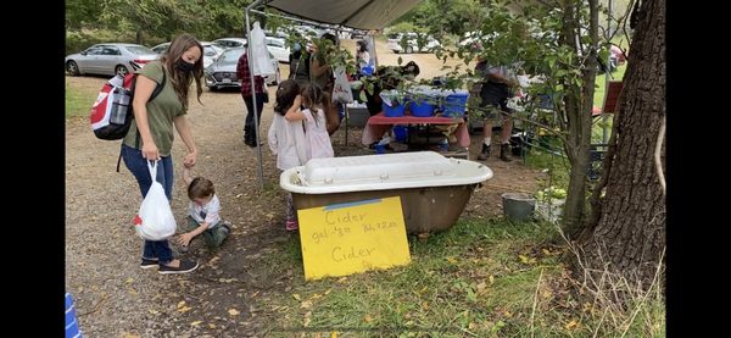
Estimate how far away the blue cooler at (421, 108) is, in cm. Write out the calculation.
Opposite edges: (409, 108), (434, 108)
Physical size ≈ 25.8 cm
Size in the image = 434 - 409 = 25 px
Focal length ≈ 530 px
Depth = focal length × physical size / size in the image = 530 × 25.8 / 25 = 547.0 cm
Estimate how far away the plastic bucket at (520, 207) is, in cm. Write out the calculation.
Opposite edges: (502, 207), (535, 207)
Physical size ≈ 25.1 cm
Size in the image = 535 - 502 = 33 px
Depth = focal length × physical size / size in the image = 530 × 25.1 / 33 = 403.1 cm
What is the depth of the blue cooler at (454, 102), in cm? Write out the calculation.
Opposite edges: (456, 90), (456, 117)
Physical size ≈ 25.4 cm
Size in the image = 117 - 90 = 27 px
Depth = focal length × physical size / size in the image = 530 × 25.4 / 27 = 498.6 cm
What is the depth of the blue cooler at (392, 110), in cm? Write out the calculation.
Opposite edges: (382, 109), (405, 110)
Physical size ≈ 24.0 cm
Size in the image = √((405 - 382)² + (110 - 109)²) = 23 px
Depth = focal length × physical size / size in the image = 530 × 24.0 / 23 = 553.0 cm
